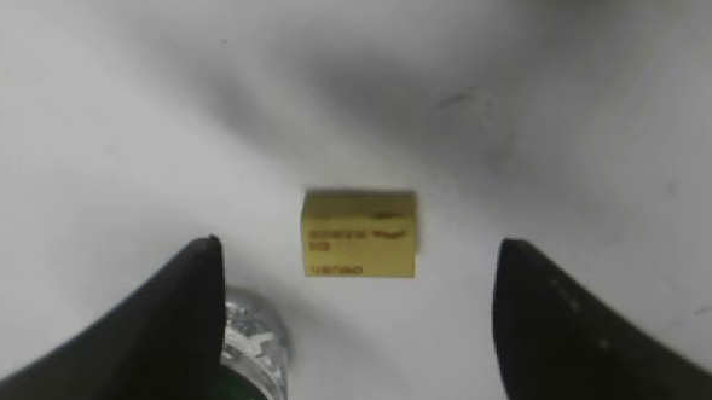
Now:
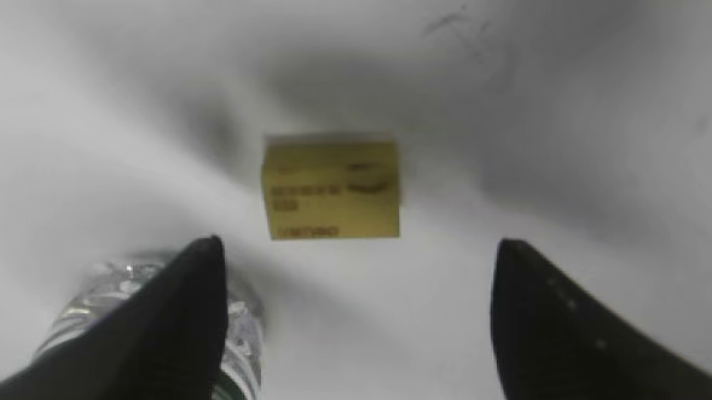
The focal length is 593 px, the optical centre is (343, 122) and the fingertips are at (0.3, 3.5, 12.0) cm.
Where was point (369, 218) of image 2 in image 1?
[389, 259]
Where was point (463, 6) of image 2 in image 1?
[470, 88]
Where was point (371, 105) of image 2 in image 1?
[395, 164]
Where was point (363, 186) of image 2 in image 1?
[385, 232]
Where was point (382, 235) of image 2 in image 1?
[399, 275]
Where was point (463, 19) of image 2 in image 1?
[471, 98]
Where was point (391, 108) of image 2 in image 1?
[411, 167]
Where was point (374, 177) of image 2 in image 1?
[395, 224]
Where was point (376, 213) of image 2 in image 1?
[395, 255]
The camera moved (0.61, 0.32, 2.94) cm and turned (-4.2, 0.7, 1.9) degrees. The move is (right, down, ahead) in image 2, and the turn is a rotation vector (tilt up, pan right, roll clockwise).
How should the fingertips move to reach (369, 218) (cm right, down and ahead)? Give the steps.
In image 1: (389, 259)
Lens distortion: small
Corrected for the turn = (389, 259) rotated by (4.2, -0.7, -1.9) degrees = (385, 212)
Parallax in x = 385 − 369 = 16 px
Pixels from centre = 385 − 343 = 42 px
Depth = (focal length × move right − pixels from centre × move ahead) ÷ parallax = (593 × 0.61 − 42 × 2.94) ÷ 16 = (361.73 − 123.48) ÷ 16 = 238.25 ÷ 16 = 14.9 cm
Right of the camera = (x − centre x) × depth ÷ focal length = (369 − 343) × 14.9 ÷ 593 = 0.7 cm
Down from the camera = (y − centre y) × depth ÷ focal length = (218 − 122) × 14.9 ÷ 593 = 2.4 cm
Offset = (right, down, depth) − fingertips = (0.7, 2.4, 14.9) − (0.3, 3.5, 12.0) = (0.4, -1.1, 2.9) cm
Between the fingers? no
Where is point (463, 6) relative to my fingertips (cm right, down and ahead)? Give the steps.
In image 1: (470, 88)
Lens distortion: small
Corrected for the turn = (470, 88) rotated by (4.2, -0.7, -1.9) degrees = (461, 40)
Parallax in y = 40 − 6 = 34 px
Pixels from centre = 40 − 122 = -82 px
Depth = (focal length × move down − pixels from centre × move ahead) ÷ parallax = (593 × 0.32 − (-82) × 2.94) ÷ 34 = (189.76 − (-241.08)) ÷ 34 = 430.84 ÷ 34 = 12.7 cm
Right of the camera = (x − centre x) × depth ÷ focal length = (463 − 343) × 12.7 ÷ 593 = 2.6 cm
Down from the camera = (y − centre y) × depth ÷ focal length = (6 − 122) × 12.7 ÷ 593 = -2.5 cm
Offset = (right, down, depth) − fingertips = (2.6, -2.5, 12.7) − (0.3, 3.5, 12.0) = (2.3, -6.0, 0.7) cm
Between the fingers? no
